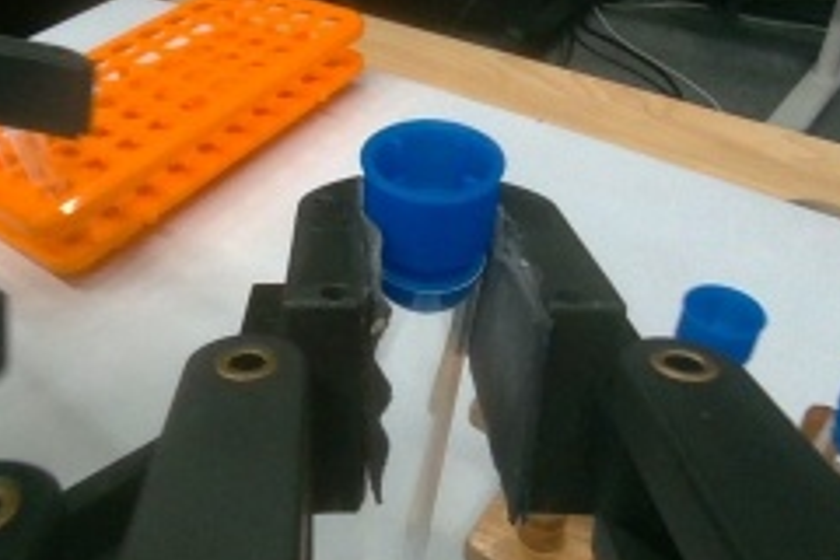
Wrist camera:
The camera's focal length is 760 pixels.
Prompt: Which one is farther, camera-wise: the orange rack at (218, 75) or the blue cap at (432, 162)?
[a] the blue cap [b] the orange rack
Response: b

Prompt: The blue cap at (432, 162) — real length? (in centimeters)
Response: 2.0 cm

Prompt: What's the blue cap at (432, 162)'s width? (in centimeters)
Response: 1.3 cm

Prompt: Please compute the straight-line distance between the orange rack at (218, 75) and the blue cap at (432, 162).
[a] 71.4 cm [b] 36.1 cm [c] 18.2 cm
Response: b

